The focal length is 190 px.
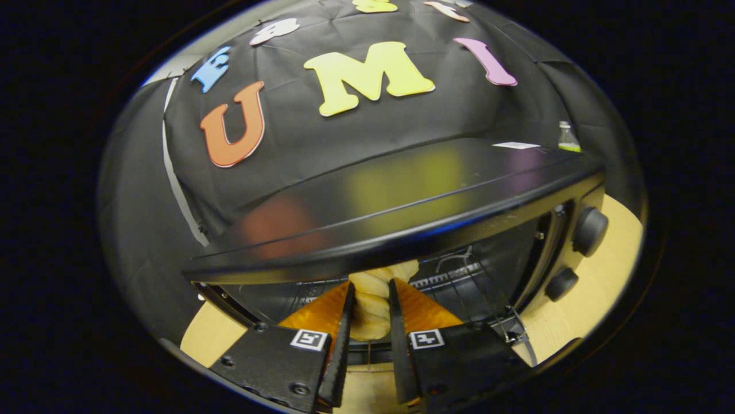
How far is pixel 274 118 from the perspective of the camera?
43.3 cm

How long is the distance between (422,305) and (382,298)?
3.5 centimetres

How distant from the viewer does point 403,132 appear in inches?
17.91

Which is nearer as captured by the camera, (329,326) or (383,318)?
(329,326)

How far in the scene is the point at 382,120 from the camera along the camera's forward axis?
17.54 inches

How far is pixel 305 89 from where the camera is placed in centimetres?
41.3

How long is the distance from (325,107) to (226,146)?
14.75 inches

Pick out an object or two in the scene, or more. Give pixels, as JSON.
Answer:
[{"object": "wooden table", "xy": [608, 287]}]

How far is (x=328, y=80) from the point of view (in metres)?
0.41

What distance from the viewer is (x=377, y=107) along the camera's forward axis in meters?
0.43

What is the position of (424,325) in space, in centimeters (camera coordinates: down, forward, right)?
(7.0, 7.6, 2.7)

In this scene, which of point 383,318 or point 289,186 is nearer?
point 383,318

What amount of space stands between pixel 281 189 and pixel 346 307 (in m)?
0.49

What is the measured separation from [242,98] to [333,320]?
2.441 ft

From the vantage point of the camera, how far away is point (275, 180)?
491mm

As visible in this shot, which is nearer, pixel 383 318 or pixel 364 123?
pixel 383 318

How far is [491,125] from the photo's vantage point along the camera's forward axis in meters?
0.43

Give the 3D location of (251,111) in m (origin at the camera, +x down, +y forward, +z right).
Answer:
(-0.368, 0.417, -0.399)
